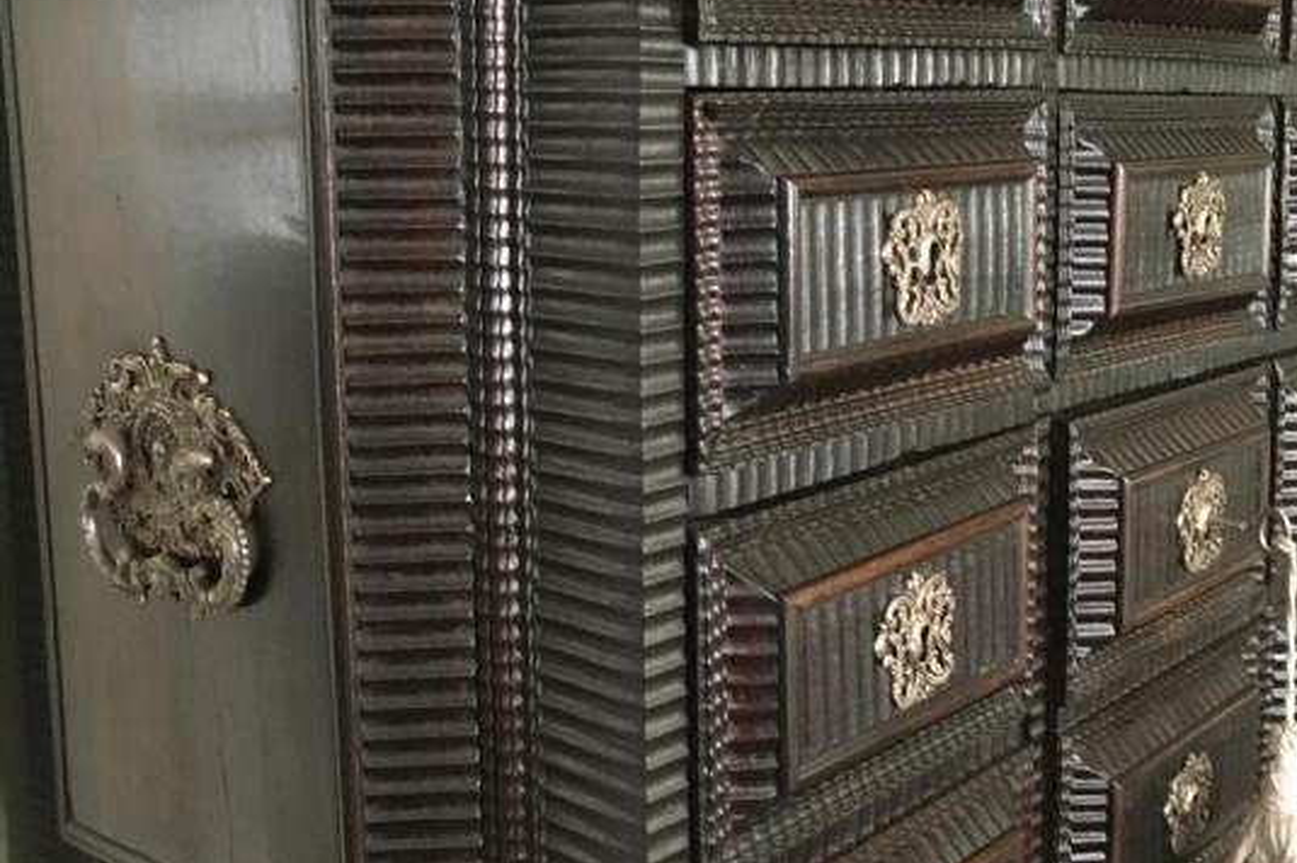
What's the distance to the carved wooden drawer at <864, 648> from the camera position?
115 cm.

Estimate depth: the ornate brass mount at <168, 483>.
121 cm.

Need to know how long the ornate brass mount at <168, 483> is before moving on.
12 cm.

